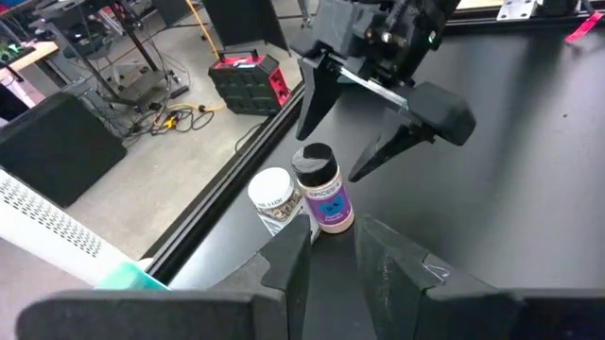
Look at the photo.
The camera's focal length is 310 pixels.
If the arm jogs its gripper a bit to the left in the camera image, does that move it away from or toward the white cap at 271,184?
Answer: Toward.
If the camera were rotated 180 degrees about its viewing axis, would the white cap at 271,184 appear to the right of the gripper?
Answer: Yes.
